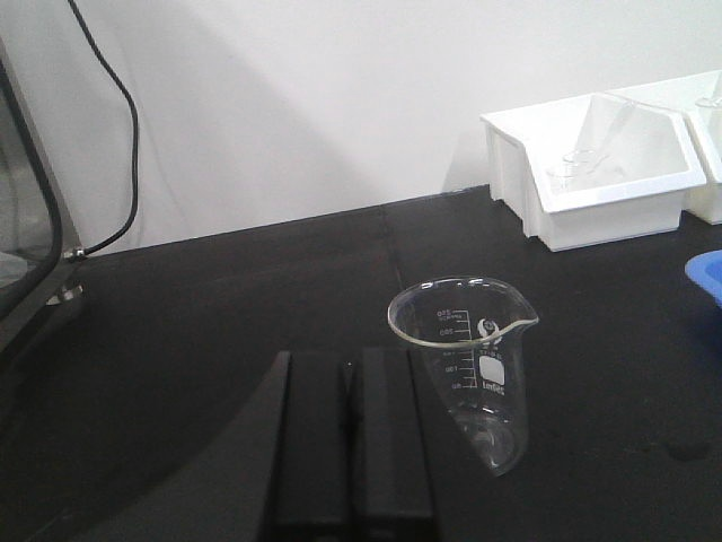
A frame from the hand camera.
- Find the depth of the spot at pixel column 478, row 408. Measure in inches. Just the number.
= 12.8
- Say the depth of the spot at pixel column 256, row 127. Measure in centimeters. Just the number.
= 78.8
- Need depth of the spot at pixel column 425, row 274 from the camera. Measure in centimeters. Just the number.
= 58.7
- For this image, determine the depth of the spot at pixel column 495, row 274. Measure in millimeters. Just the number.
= 558
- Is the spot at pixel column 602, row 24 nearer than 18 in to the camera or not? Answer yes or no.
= No.
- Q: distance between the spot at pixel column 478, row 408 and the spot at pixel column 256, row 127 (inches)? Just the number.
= 22.6
